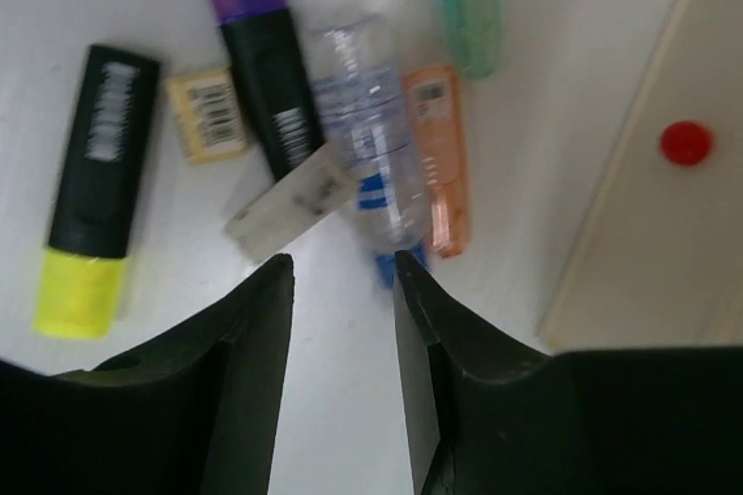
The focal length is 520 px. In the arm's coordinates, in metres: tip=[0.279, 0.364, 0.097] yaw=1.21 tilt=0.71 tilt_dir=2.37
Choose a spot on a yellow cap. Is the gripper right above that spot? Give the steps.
Yellow cap: pixel (78, 285)
Spot straight below the gripper: (308, 225)
Gap right in the image ≈ -0.081 m
Gap up in the image ≈ -0.018 m
Image right, in the arm's axes = (cos(yaw), sin(yaw)) = (cos(1.21), sin(1.21)) = (0.353, 0.936)
Image up, in the arm's axes = (-sin(yaw), cos(yaw)) = (-0.936, 0.353)
Move = gap right · image right + gap up · image up = -0.081 · (0.353, 0.936) + (-0.018) · (-0.936, 0.353) = (-0.012, -0.082) m
Target = tip + move = (0.279, 0.364) + (-0.012, -0.082) = (0.267, 0.282) m
Distance to move = √((-0.012)² + (-0.082)²) = 0.083 m
Lined up (within 0.02 m)? 0.083 ≥ 0.02, so no
